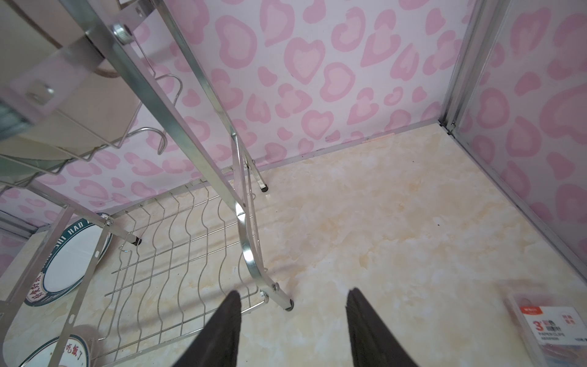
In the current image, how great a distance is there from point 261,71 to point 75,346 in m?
0.565

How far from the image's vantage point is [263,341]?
294 millimetres

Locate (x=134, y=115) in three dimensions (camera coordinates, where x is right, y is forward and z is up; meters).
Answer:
(-0.132, 0.172, 0.054)

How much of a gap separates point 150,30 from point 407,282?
530 mm

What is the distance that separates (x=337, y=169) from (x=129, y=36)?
0.383 meters

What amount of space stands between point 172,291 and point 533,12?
2.300ft

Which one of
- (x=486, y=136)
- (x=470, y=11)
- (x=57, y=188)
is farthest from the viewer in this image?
(x=57, y=188)

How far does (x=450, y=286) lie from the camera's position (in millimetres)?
277

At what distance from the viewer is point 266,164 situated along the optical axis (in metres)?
0.518

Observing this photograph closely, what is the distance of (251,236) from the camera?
23.2 centimetres

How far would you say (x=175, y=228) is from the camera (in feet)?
1.517

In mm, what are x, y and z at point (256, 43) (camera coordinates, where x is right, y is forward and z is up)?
(-59, 348, 225)

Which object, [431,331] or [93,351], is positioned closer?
[431,331]

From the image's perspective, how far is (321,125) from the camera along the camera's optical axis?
18.55 inches

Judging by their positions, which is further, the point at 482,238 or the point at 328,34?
the point at 328,34

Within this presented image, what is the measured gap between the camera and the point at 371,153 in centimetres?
44.7

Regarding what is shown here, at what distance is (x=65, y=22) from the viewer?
0.370ft
